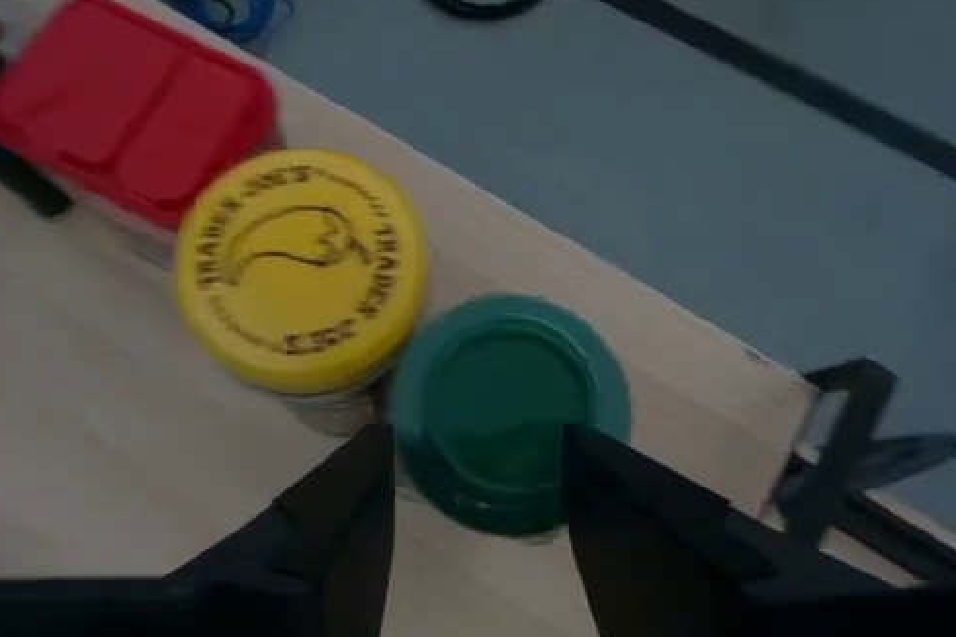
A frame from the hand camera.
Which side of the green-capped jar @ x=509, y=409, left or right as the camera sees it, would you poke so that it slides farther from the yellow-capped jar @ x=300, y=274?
left
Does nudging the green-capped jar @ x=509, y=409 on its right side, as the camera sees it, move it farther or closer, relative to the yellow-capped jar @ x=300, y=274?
closer
